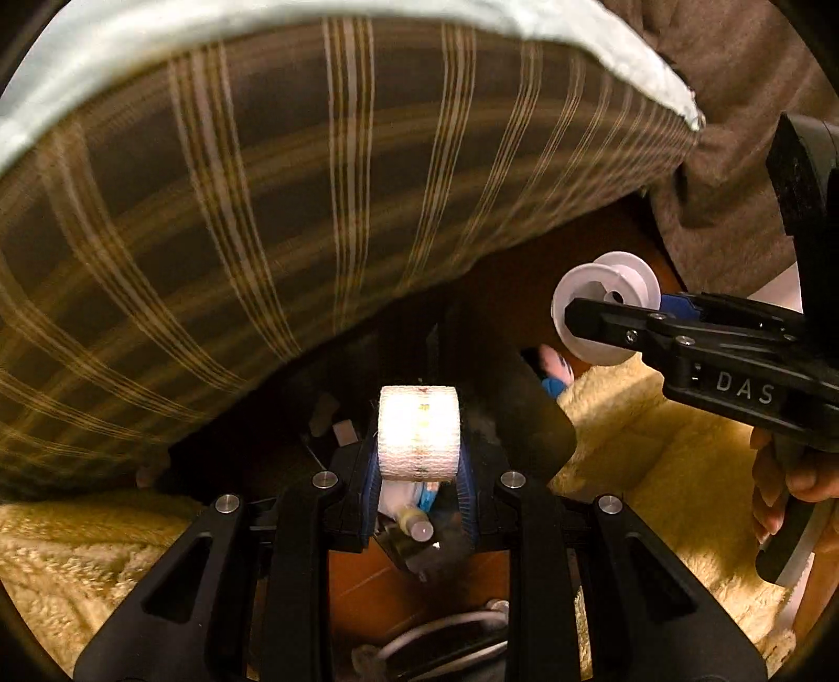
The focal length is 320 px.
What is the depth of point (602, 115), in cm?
13.6
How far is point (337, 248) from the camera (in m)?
0.111
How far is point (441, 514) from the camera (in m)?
0.355
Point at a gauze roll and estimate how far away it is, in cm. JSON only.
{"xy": [418, 433], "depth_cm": 9.5}
